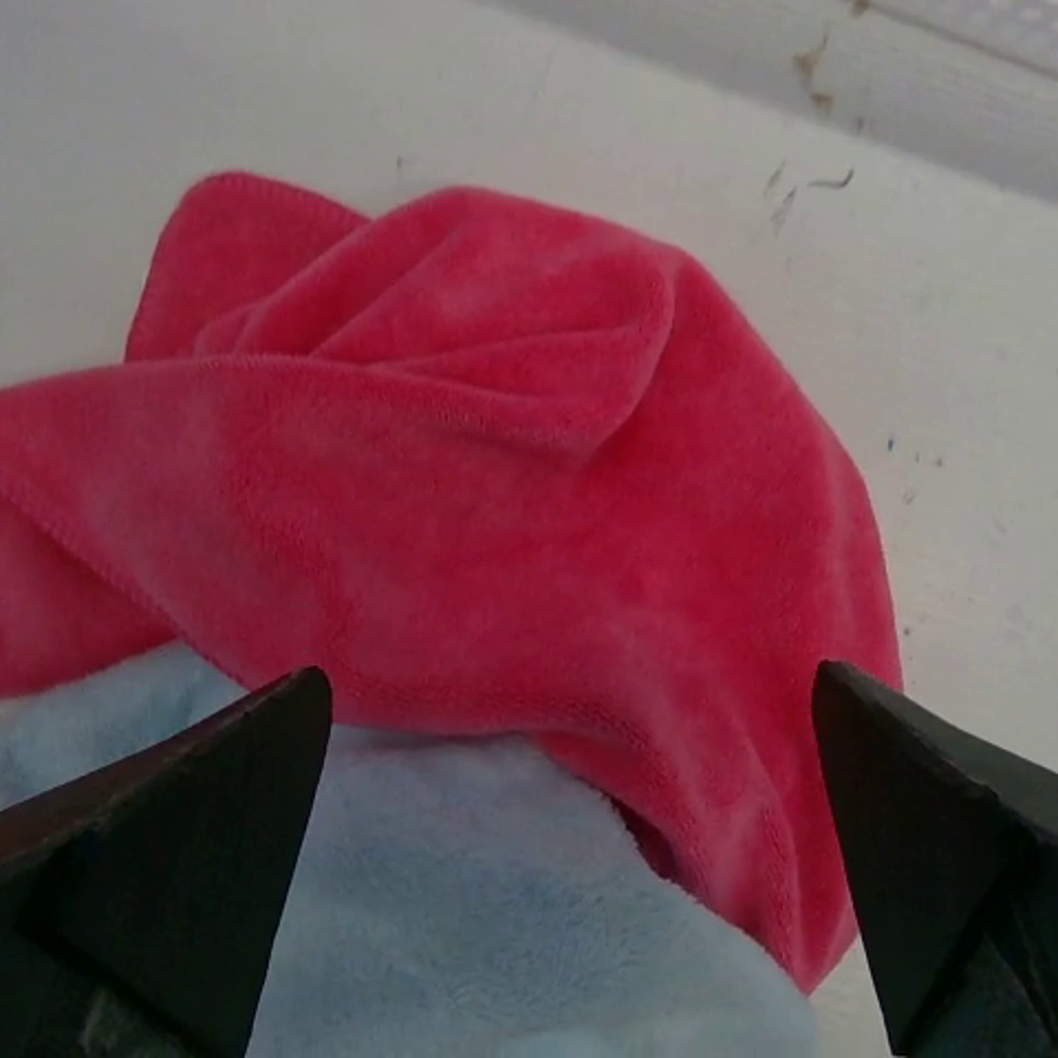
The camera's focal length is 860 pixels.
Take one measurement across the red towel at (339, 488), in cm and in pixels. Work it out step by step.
Physical span ≈ 26.1 cm
Edge pixels: (19, 386), (897, 666)
Apparent span = √((897 - 19)² + (666 - 386)²) = 922 px
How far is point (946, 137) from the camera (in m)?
0.293
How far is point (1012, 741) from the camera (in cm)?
28.8
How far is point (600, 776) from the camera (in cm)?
20.1
